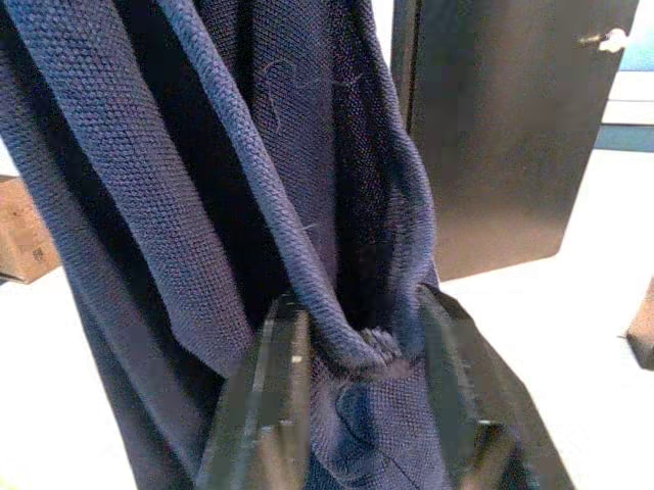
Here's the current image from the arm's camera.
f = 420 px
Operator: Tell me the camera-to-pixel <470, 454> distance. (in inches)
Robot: It's roughly 2.5 inches from the lens.
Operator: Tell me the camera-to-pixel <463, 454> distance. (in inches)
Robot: It's roughly 2.6 inches from the lens.
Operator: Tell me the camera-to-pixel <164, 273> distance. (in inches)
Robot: It's roughly 3.4 inches from the lens.
